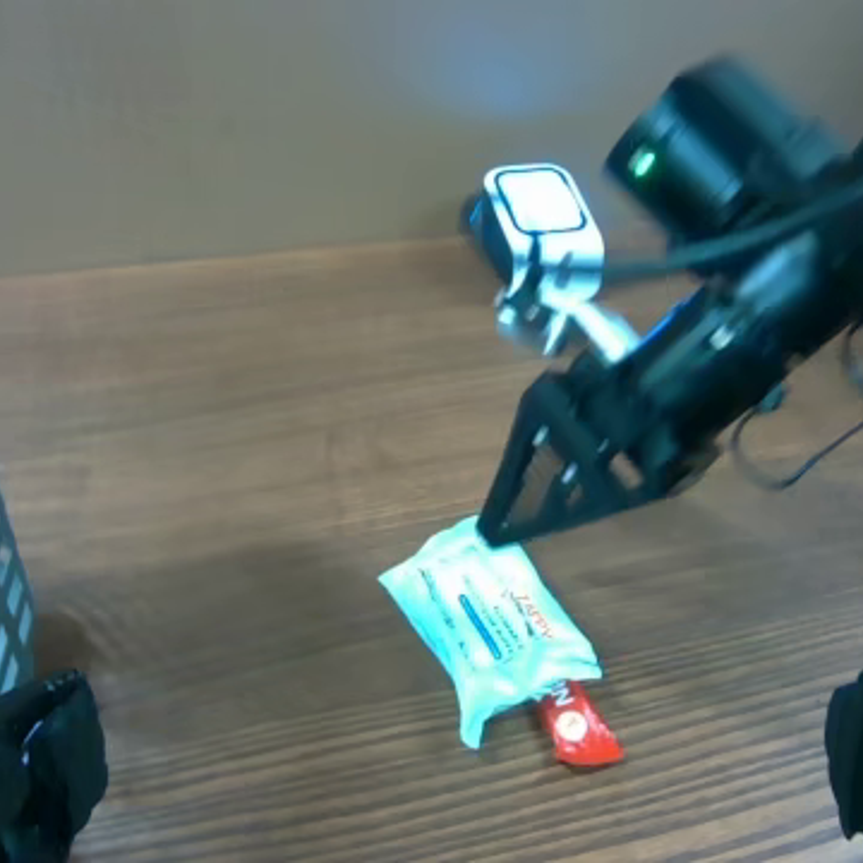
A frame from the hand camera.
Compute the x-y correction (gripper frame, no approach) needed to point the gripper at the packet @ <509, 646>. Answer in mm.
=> 15 right, 197 down
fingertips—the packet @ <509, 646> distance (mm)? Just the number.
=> 308
